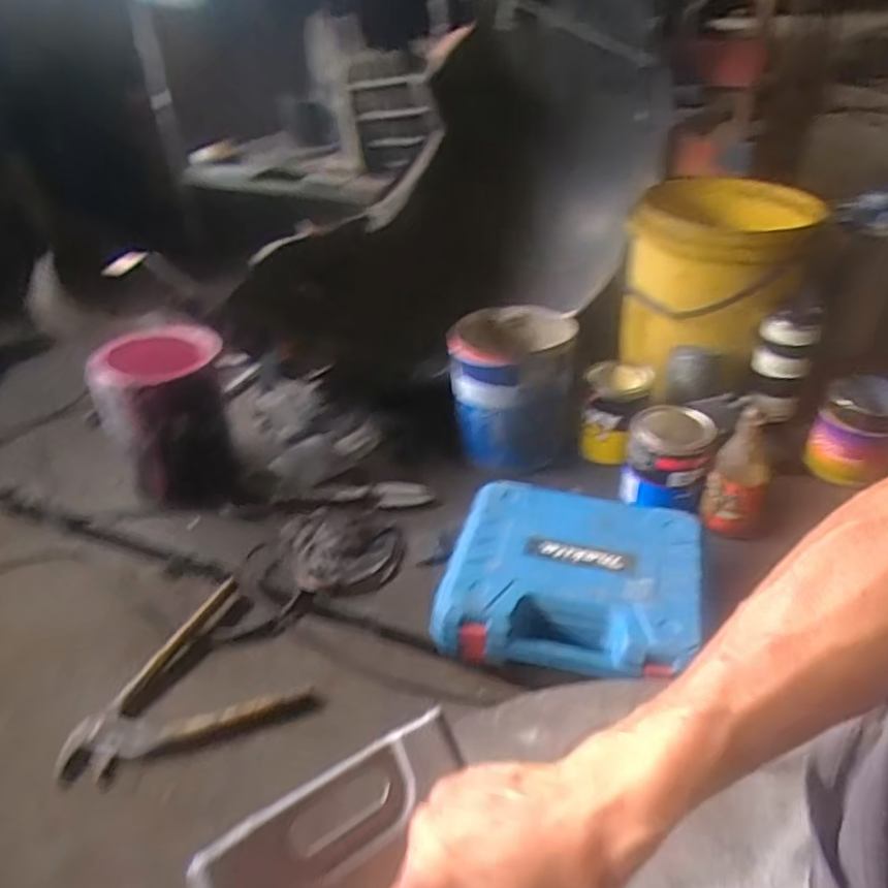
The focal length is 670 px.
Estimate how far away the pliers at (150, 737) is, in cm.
70.7
